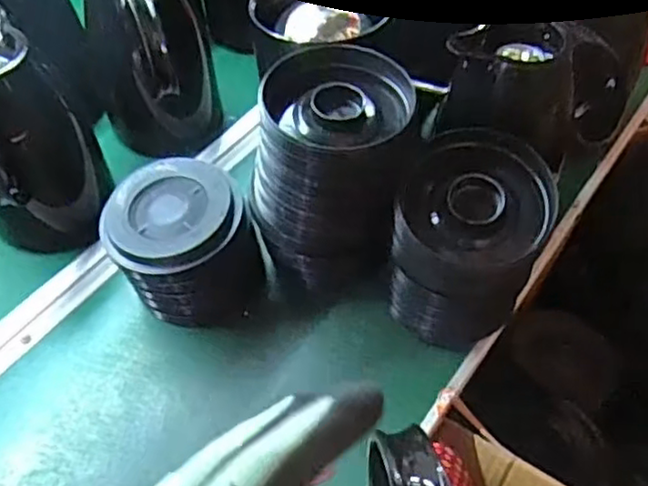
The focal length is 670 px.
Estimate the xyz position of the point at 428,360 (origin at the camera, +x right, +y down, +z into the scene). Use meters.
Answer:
(0.093, 0.105, 0.601)

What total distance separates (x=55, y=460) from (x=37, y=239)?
22.4 centimetres

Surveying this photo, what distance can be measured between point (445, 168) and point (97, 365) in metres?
0.351

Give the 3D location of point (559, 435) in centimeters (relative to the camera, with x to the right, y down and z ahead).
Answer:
(24.1, 19.7, 69.0)

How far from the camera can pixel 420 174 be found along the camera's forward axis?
54.2 cm

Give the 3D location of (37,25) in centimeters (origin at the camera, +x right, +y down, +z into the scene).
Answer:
(-30.3, -23.1, 71.2)

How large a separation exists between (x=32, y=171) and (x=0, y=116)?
5.9cm

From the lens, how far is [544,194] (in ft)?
1.724

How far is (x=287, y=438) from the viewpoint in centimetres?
22.6

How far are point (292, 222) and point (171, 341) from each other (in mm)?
159

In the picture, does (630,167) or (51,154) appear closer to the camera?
(51,154)

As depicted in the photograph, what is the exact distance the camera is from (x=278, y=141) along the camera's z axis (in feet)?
1.745

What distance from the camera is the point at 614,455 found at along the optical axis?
79.3 cm

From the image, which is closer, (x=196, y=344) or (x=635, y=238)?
(x=196, y=344)

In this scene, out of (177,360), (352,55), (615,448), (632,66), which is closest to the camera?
(352,55)

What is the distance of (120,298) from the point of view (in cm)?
64.9

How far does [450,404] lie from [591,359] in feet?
0.649

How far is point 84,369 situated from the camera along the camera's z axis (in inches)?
23.67

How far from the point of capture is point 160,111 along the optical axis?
73.3cm

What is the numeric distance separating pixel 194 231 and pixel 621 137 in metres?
0.496

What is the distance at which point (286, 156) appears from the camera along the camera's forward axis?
0.540 m

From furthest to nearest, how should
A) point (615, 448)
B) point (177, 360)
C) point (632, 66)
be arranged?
point (615, 448) > point (632, 66) > point (177, 360)
